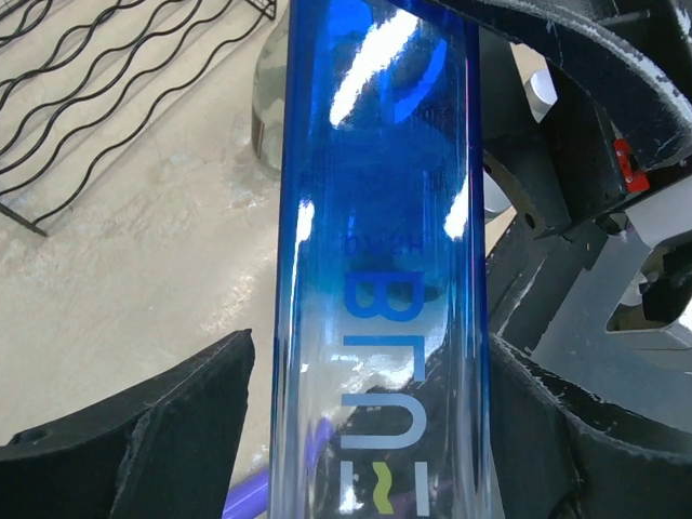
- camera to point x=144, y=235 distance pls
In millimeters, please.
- I'd estimate 501 mm.
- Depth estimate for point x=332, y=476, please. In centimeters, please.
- That's 11.3 cm.
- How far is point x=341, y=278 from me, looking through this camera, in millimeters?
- Its depth is about 122 mm.
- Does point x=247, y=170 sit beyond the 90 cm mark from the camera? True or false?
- False.
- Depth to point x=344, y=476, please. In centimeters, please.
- Somewhere near 11.3 cm.
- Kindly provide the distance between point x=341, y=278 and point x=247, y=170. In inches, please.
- ~17.5 in
